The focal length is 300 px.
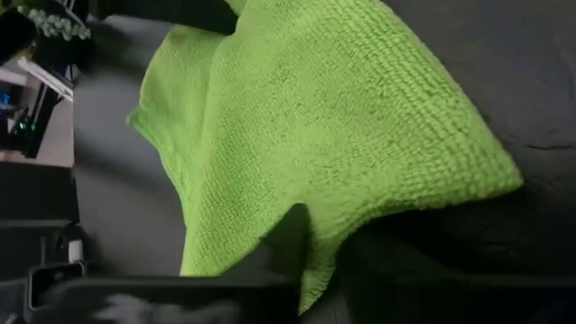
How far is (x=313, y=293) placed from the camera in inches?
4.33

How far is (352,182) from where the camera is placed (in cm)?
10.0

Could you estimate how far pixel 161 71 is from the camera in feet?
0.686

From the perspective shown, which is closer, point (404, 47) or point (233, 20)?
point (404, 47)

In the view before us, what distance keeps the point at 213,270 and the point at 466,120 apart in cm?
12.1

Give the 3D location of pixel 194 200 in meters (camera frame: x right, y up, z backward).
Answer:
(-0.048, -0.020, -0.152)

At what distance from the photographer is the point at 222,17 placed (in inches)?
6.91

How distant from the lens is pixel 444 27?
0.324ft

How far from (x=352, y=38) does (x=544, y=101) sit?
0.210 feet

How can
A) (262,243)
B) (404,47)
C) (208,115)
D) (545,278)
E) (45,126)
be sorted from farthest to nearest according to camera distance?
(45,126)
(208,115)
(404,47)
(262,243)
(545,278)

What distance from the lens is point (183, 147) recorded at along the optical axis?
0.195 metres

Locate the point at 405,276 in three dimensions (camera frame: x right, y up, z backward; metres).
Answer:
(0.022, -0.022, -0.056)

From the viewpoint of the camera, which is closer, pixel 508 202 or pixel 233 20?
pixel 508 202

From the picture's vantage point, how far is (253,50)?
0.509 feet

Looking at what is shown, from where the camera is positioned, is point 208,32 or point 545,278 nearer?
point 545,278

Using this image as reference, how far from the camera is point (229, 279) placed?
0.035 m

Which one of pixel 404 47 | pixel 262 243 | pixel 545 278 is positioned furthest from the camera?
pixel 404 47

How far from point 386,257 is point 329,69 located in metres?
0.080

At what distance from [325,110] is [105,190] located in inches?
11.13

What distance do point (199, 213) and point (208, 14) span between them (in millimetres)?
118

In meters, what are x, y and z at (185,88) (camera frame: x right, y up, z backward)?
(-0.069, 0.050, -0.198)

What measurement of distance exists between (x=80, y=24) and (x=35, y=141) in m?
0.344

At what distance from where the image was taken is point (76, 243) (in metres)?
0.338
